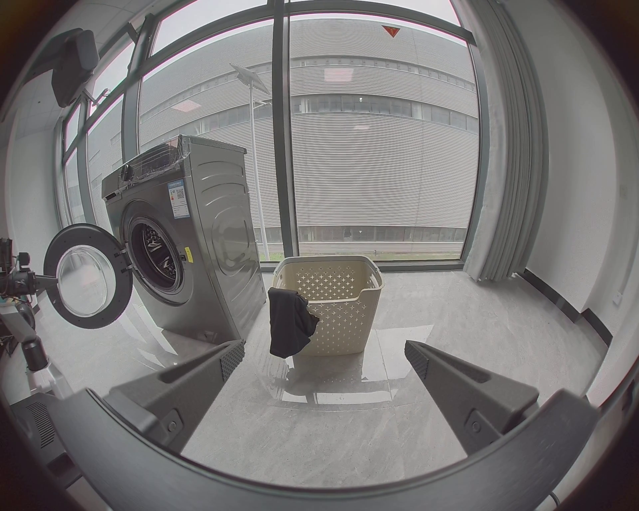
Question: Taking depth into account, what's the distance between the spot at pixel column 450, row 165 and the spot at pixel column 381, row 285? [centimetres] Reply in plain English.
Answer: The distance from the spot at pixel column 450, row 165 to the spot at pixel column 381, row 285 is 114.8 cm.

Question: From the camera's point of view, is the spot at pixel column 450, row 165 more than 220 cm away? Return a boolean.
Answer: False

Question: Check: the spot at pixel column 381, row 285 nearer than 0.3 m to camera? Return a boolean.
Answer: False

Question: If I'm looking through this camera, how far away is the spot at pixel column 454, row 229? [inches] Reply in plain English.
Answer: The spot at pixel column 454, row 229 is at a depth of 46.7 in.

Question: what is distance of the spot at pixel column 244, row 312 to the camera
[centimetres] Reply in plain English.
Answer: Measured from the camera, the spot at pixel column 244, row 312 is 72.3 cm away.

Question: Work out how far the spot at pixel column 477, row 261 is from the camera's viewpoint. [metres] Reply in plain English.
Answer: The distance between the lens and the spot at pixel column 477, row 261 is 0.996 m.

